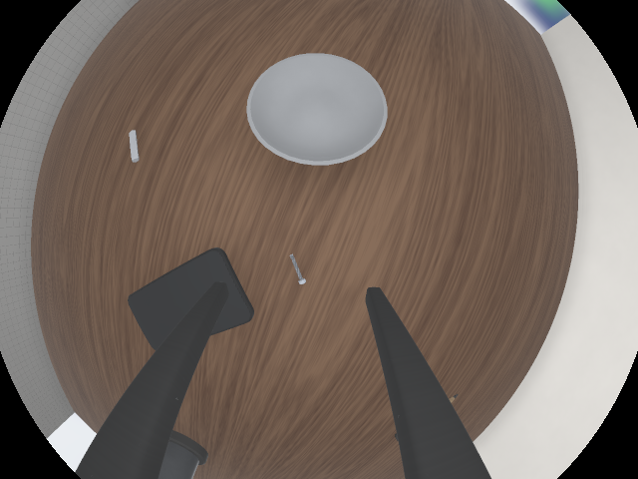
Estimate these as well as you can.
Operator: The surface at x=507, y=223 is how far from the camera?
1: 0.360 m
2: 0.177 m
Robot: 2
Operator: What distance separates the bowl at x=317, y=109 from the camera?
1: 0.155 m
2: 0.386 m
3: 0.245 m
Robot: 1
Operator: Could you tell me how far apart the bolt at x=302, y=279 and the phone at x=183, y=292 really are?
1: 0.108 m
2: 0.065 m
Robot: 1
